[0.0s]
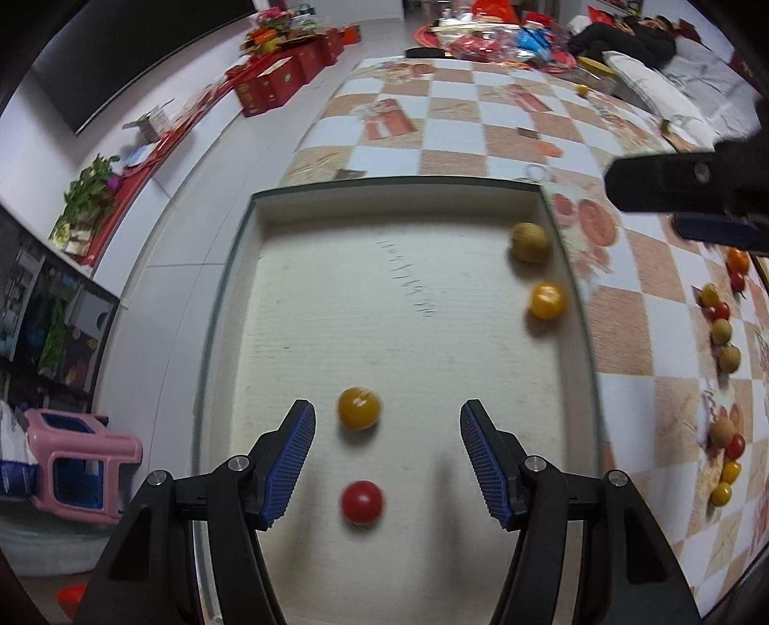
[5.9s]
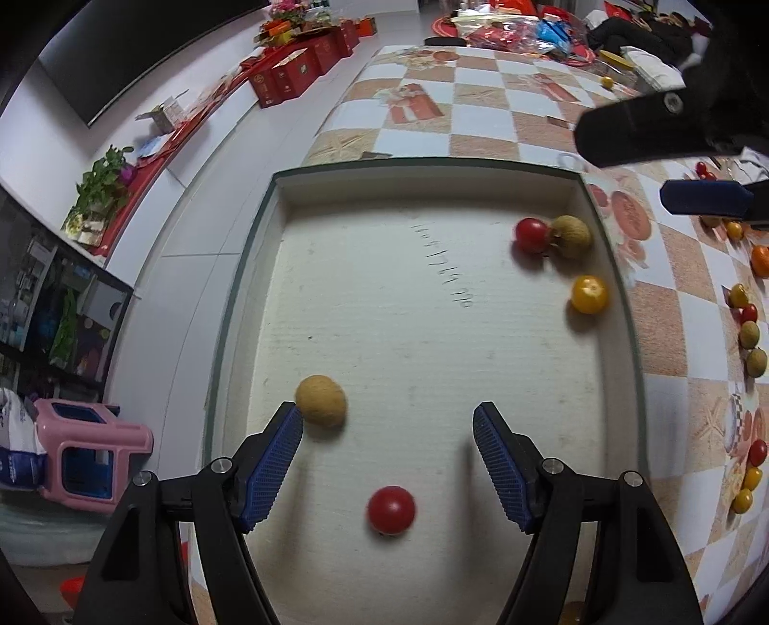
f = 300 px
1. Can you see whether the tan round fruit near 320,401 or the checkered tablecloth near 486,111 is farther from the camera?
checkered tablecloth
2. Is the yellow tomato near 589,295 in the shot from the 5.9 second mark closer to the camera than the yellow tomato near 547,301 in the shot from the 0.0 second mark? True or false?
true
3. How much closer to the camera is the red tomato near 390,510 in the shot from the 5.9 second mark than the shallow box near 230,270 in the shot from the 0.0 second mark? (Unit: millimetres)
57
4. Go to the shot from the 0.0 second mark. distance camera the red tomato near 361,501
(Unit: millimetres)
122
